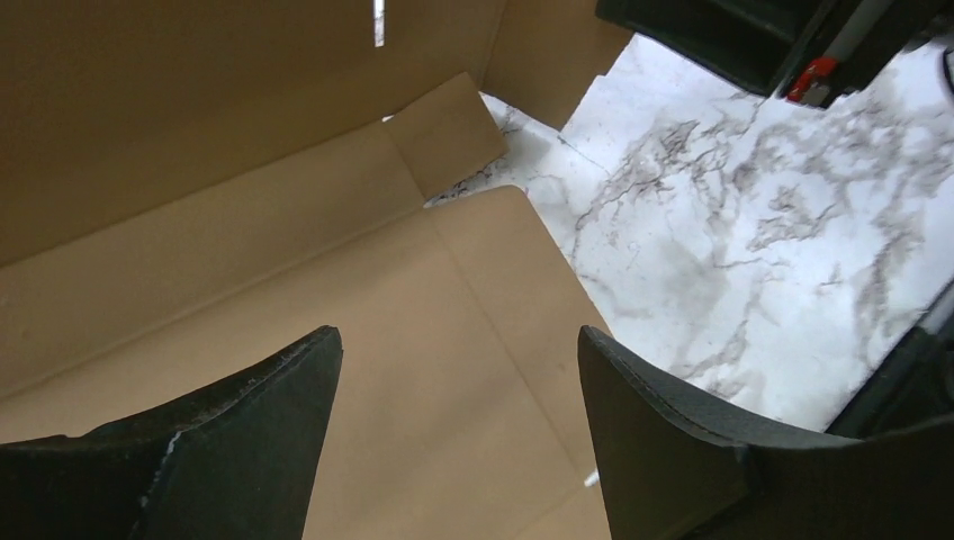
Operator: After a quarter turn to the right, which edge would the cardboard at 204,239 be closer to, the bottom or top?
Robot: Top.
Operator: Which vertical line of a 3x3 composition grid lies farther from the cardboard at 204,239: right or left?
Robot: Right.
